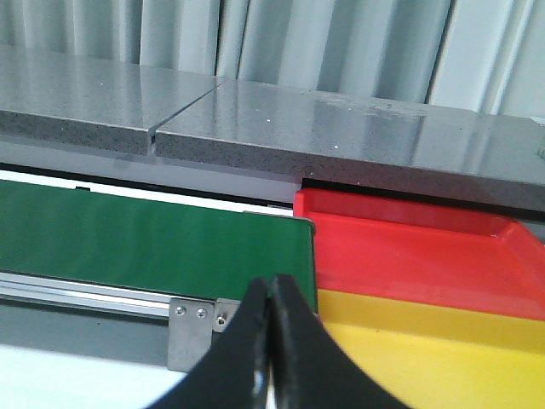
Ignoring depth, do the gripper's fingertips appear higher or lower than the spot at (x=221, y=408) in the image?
In the image, the gripper's fingertips appear higher than the spot at (x=221, y=408).
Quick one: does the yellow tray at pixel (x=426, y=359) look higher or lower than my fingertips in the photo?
In the photo, the yellow tray at pixel (x=426, y=359) appears lower than the fingertips.
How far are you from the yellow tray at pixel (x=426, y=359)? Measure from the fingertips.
The yellow tray at pixel (x=426, y=359) is 31.0 cm away.
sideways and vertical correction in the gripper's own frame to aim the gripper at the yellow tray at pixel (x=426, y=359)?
The alignment correction needed for the yellow tray at pixel (x=426, y=359) in gripper coordinates is 13.3 cm right and 19.5 cm down.
